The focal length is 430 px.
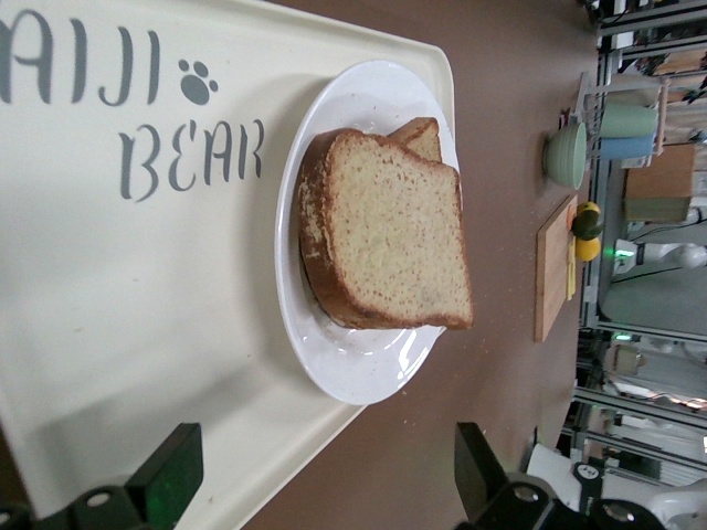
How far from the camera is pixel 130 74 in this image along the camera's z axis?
17.3 centimetres

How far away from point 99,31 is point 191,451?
6.23 inches

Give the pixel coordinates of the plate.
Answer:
(365, 377)

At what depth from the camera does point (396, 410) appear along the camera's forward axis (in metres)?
0.397

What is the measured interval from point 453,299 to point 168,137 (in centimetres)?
18.8

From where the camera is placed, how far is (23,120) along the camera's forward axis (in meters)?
0.145

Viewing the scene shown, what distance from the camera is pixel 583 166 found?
0.811 metres

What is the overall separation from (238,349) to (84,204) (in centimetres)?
10.6

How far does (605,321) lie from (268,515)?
211.7 cm

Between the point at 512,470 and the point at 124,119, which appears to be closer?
the point at 124,119

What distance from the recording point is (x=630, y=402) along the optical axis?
1418 mm

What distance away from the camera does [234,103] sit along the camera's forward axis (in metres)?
0.216

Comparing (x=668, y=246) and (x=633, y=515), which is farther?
(x=668, y=246)

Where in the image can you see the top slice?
(386, 231)

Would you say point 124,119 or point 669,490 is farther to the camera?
point 669,490

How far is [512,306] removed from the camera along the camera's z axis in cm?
69.4

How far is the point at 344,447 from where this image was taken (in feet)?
1.083

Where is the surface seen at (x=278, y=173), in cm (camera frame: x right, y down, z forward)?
(-4.5, -5.5, 24.6)

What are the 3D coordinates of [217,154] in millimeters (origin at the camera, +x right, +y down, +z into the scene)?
(-69, -57, 210)
